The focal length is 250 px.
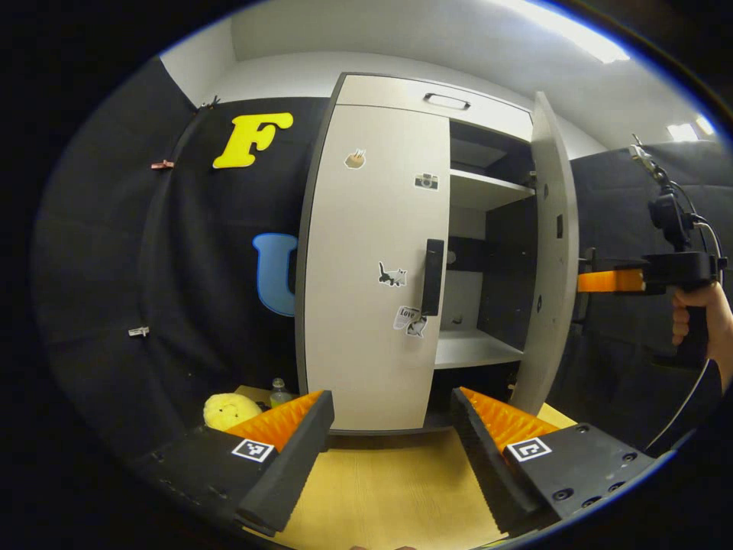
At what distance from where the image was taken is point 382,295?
17.35 inches

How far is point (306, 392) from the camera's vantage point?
1.482ft

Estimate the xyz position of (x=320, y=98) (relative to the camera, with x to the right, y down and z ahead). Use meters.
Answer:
(-0.216, -0.837, 0.756)

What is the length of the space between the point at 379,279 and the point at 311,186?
235 millimetres

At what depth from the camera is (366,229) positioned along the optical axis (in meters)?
0.431

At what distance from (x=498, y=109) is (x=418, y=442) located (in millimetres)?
1099

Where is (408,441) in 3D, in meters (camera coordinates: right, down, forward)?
(0.113, 0.578, 0.579)

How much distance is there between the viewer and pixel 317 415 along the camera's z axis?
0.372ft

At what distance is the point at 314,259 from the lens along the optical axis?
429 mm

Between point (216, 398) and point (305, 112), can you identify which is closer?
point (216, 398)

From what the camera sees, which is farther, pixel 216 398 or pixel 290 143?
pixel 290 143

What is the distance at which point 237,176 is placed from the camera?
2.511 ft

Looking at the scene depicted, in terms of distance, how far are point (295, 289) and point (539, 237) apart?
0.535m

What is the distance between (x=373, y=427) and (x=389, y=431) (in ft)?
0.150

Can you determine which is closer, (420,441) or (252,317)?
(420,441)

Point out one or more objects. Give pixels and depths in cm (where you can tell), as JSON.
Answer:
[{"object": "yellow plush toy", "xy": [228, 409], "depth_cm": 49.0}, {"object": "wooden table", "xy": [392, 489]}, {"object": "small bottle", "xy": [277, 391], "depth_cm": 56.2}]

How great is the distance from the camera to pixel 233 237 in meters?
0.785

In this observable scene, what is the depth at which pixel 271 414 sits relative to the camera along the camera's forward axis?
105mm
